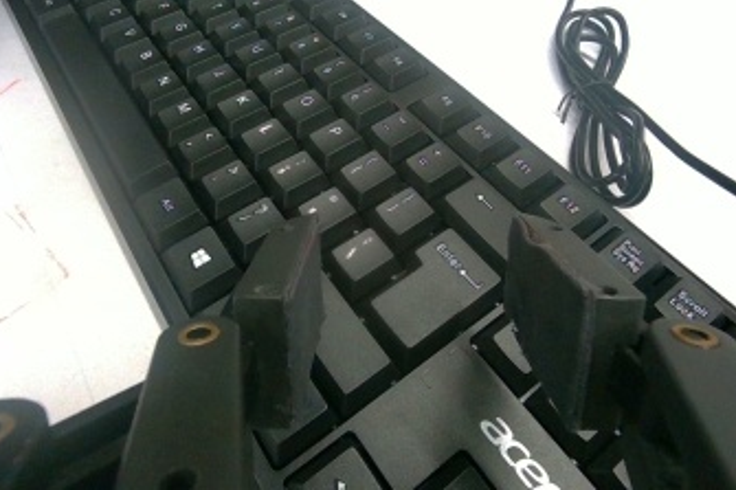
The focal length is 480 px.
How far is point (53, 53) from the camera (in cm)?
19.6
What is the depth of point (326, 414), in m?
0.114
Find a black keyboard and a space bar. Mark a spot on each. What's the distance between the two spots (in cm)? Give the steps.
Black keyboard: pixel (258, 110), depth ≈ 16.9 cm
Space bar: pixel (139, 161), depth ≈ 15.9 cm
Offset in the image plane ≈ 4.2 cm
Depth offset = 16.9 - 15.9 = 1.0 cm
Distance = √(offset in the image plane² + depth offset²) = √(4.2² + 1.0²) = 4.3 cm
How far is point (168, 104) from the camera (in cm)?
17.3
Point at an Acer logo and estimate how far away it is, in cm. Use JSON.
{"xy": [515, 451], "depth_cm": 11.1}
